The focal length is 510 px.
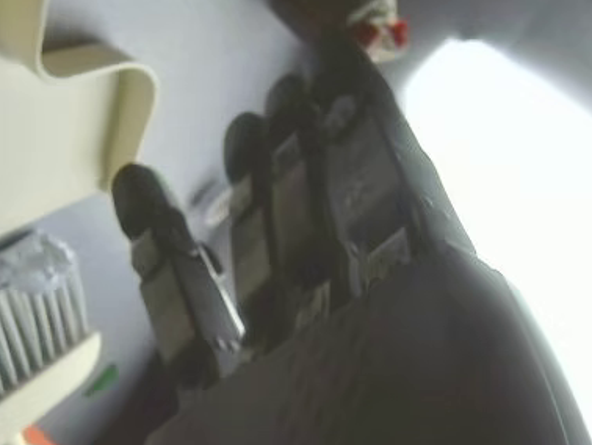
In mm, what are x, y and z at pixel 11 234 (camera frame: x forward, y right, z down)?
(256, -147, 6)

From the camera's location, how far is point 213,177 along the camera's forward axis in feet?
1.502

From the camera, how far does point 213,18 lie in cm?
29.3

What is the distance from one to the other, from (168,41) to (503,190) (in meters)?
0.303

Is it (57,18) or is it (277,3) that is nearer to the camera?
(57,18)

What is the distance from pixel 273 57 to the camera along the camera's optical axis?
38.9 cm

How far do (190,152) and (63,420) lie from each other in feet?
1.324

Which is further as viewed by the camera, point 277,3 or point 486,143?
point 486,143

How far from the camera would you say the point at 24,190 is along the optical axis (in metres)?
0.240

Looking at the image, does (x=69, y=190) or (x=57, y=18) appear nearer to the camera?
(x=57, y=18)

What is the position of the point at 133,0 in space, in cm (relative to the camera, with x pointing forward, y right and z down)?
(23.1, -7.2, -9.8)

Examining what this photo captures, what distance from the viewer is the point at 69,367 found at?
33.4 cm

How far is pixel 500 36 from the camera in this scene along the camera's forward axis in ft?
1.196

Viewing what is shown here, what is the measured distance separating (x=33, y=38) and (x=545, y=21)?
307 mm

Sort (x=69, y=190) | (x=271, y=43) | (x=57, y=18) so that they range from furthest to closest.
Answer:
(x=271, y=43)
(x=69, y=190)
(x=57, y=18)

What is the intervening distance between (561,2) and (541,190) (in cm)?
14.3

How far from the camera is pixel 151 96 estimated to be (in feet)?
0.817

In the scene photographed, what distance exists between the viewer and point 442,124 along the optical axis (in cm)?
43.3

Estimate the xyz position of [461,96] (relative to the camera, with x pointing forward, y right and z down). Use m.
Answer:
(0.406, 0.123, -0.093)

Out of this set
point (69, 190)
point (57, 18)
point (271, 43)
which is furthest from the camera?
point (271, 43)

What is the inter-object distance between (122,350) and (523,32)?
0.503 m

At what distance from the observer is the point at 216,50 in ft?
1.050

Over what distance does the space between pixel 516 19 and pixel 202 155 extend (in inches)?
9.15
